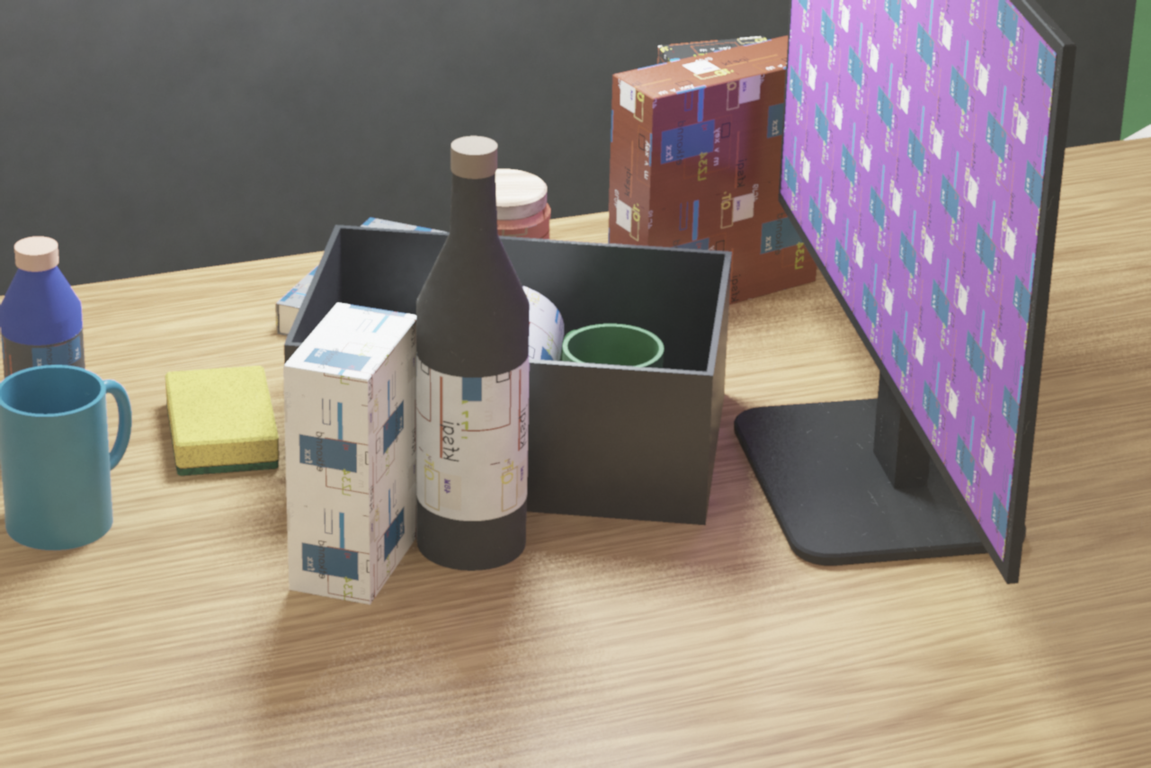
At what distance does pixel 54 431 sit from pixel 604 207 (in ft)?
3.284

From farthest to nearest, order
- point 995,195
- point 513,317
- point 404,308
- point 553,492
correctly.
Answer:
1. point 404,308
2. point 553,492
3. point 513,317
4. point 995,195

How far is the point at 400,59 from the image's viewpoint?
277.9 centimetres

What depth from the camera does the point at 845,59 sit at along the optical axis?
216.4cm

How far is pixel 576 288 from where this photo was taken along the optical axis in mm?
2264

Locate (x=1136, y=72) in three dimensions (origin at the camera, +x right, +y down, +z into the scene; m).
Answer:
(0.942, -0.523, 5.039)

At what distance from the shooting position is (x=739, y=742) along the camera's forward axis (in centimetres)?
188.6

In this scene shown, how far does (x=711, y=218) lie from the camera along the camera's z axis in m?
2.381

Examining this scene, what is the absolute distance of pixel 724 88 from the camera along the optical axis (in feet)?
7.652

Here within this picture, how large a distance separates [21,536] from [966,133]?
2.315 ft

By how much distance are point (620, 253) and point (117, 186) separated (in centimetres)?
67.0

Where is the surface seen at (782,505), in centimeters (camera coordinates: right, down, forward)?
(14.7, 8.6, 212.8)

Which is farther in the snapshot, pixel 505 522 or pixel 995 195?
pixel 505 522

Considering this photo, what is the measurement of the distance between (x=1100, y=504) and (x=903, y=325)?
21.9cm

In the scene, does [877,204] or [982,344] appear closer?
[982,344]

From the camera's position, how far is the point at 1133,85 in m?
4.986

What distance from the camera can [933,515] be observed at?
212.0 cm
